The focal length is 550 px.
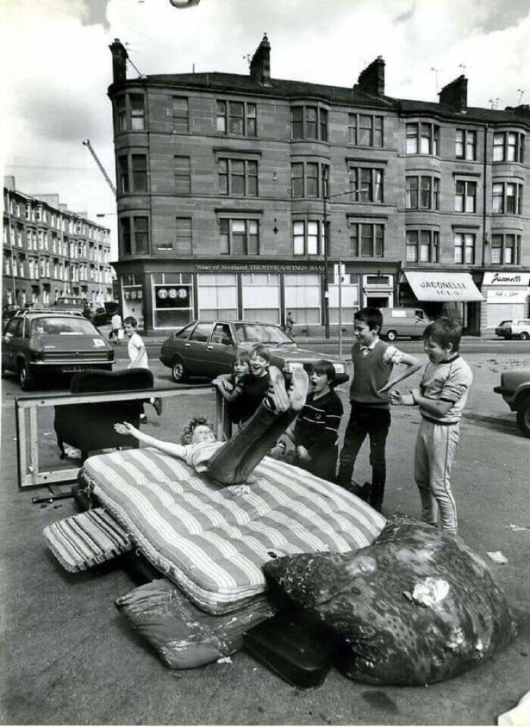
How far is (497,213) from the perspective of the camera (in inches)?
1462

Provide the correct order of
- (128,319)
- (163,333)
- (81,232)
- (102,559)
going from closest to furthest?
(102,559)
(128,319)
(81,232)
(163,333)

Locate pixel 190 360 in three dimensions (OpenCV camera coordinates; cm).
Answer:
(-176, -7, 1311)

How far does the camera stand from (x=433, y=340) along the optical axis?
12.7 ft

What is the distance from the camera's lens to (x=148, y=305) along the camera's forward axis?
31.3 metres

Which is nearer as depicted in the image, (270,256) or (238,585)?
(238,585)

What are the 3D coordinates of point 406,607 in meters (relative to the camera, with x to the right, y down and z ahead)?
(0.65, 1.12, 2.54)

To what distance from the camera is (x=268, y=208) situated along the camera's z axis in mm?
32812

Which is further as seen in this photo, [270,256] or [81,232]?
[270,256]

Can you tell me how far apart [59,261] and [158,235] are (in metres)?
5.80

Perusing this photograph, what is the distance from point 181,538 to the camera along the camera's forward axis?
318 centimetres

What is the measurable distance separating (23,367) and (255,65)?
26.2 meters

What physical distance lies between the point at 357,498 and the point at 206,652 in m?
1.61

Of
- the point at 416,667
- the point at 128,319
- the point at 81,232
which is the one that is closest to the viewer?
the point at 416,667

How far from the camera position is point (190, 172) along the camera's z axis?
31.4 metres

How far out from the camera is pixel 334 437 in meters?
4.82

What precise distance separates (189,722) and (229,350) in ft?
33.3

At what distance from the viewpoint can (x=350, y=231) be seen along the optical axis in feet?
112

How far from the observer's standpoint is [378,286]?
3478 cm

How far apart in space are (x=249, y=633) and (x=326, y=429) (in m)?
2.28

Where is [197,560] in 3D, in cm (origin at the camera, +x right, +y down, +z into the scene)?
(-36, 104, 291)

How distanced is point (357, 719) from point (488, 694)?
62cm

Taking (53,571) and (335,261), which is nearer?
(53,571)
